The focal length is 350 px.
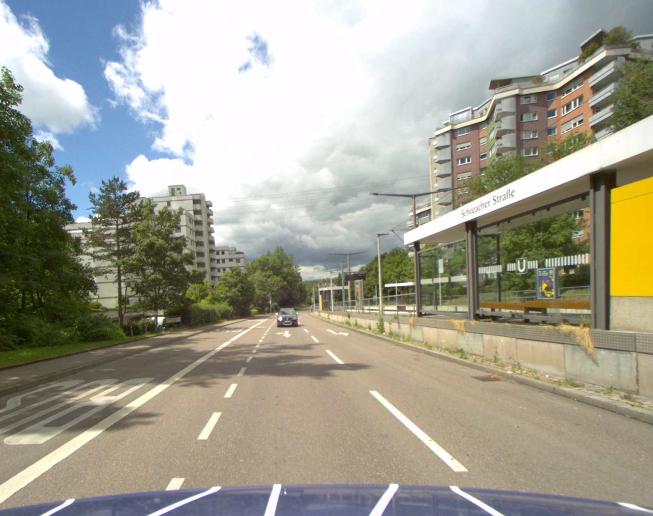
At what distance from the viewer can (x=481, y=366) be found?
8310 millimetres

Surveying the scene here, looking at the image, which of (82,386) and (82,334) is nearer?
(82,386)

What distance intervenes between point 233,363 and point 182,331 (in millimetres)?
15519

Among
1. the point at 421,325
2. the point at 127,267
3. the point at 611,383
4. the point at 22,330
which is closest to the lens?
the point at 611,383

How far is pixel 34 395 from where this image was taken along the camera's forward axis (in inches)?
244

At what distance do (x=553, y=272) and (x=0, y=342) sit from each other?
1938 cm

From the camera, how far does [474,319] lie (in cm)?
931

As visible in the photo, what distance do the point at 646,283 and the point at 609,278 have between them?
535mm

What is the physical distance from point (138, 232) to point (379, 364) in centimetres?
1996

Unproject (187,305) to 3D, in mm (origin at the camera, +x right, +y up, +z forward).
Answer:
(-11630, -3878, 26994)

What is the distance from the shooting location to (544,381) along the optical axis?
22.1 feet

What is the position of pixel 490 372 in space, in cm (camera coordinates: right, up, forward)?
(343, -249, 768)

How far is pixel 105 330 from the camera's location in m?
17.2

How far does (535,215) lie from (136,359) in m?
12.3

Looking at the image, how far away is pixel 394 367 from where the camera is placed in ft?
29.5

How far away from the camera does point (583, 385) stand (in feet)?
19.8

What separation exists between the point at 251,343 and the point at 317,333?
5753 millimetres

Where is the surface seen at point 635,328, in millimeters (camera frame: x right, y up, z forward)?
(4186, -1028, 5347)

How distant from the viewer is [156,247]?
2196cm

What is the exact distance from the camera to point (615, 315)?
5.61 m

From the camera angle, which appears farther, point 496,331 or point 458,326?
point 458,326

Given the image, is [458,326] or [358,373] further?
[458,326]

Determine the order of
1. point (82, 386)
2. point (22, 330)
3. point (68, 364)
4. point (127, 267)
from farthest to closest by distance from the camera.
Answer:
point (127, 267), point (22, 330), point (68, 364), point (82, 386)
